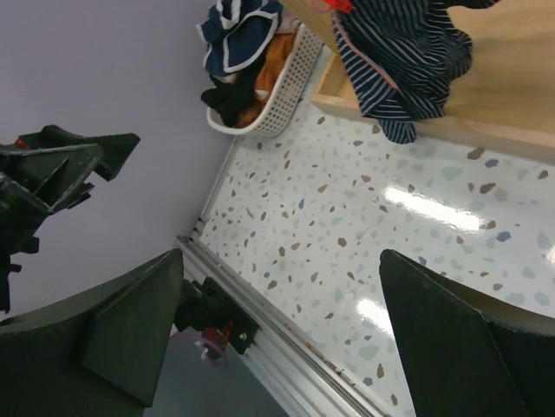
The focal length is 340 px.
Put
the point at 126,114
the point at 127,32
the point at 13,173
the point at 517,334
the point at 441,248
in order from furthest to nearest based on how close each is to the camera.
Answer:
1. the point at 126,114
2. the point at 127,32
3. the point at 441,248
4. the point at 13,173
5. the point at 517,334

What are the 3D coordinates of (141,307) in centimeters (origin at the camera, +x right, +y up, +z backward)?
(-4.4, -2.9, -10.4)

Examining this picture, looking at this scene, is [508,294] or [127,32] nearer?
[508,294]

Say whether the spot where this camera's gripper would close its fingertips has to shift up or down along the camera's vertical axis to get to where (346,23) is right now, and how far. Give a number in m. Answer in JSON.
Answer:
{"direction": "up", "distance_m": 0.194}

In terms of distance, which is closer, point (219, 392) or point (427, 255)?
point (427, 255)

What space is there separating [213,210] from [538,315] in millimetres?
811

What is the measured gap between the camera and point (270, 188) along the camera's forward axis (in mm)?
731

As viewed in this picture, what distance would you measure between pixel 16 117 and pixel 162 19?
34.2 cm

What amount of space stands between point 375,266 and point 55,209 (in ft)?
1.402

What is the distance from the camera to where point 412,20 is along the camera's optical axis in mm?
343

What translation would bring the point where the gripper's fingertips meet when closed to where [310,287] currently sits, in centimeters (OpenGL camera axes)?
(4.7, -11.2, -45.2)

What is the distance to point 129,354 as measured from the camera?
0.096 m

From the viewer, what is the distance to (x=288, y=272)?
2.110 ft

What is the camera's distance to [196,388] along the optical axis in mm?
727

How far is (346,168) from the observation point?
611 millimetres

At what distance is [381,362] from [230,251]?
405 millimetres

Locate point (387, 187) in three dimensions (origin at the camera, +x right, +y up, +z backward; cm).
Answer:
(16.5, 4.3, -54.8)

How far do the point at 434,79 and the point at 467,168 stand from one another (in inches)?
5.47

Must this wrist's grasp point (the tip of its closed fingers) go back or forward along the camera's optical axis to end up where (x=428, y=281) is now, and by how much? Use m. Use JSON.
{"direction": "back", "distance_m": 0.049}

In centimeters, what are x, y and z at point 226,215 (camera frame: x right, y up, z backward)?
(-13.6, -0.5, -80.9)

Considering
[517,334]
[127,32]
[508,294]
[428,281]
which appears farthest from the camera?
[127,32]

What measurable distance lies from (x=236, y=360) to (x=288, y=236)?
0.871 feet

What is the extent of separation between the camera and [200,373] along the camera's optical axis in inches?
28.67

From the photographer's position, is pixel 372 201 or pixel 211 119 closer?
pixel 372 201

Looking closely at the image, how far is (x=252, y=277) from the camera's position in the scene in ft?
2.303

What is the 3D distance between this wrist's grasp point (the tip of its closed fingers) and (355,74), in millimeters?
250

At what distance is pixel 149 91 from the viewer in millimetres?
742
